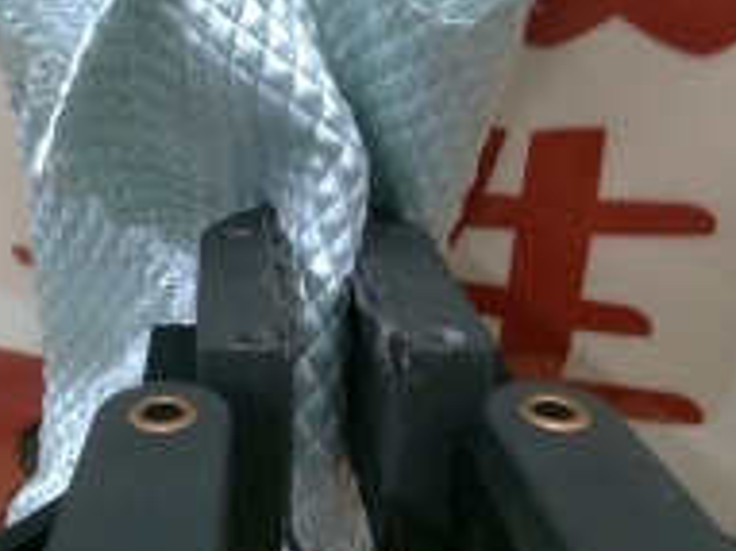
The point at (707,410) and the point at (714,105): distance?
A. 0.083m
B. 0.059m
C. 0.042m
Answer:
C
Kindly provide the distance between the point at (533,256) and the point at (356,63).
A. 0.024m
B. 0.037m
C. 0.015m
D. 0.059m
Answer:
B
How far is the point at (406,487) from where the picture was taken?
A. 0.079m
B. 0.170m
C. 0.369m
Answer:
A
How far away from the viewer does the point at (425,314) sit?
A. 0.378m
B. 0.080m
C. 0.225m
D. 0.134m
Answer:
B
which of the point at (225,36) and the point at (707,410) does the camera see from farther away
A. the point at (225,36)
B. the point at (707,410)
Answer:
B
